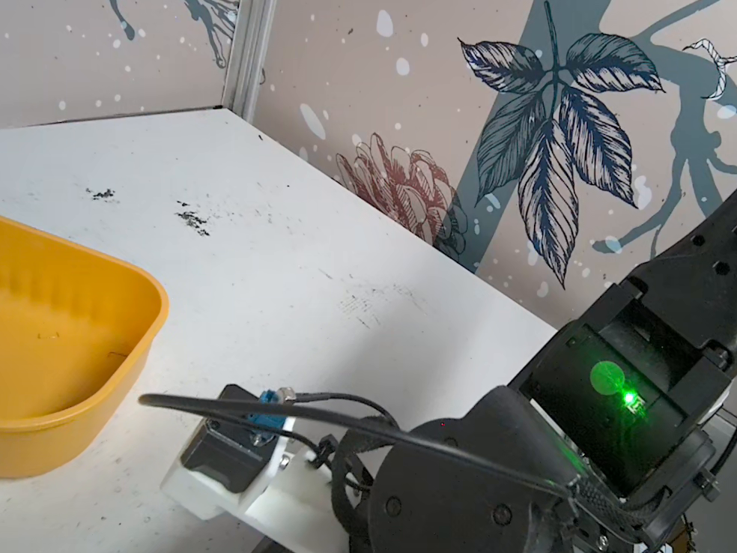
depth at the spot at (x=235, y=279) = 578 millimeters
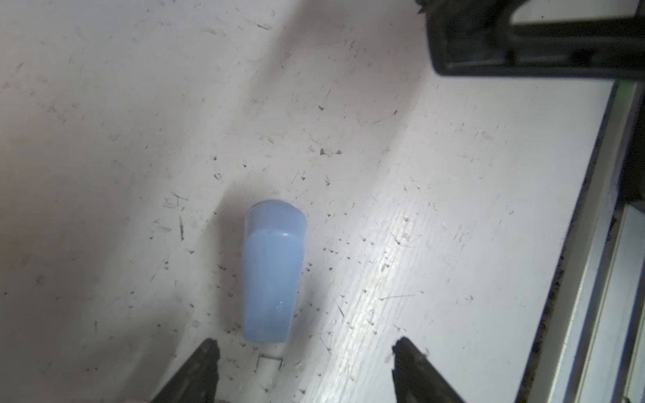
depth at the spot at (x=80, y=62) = 134 millimeters
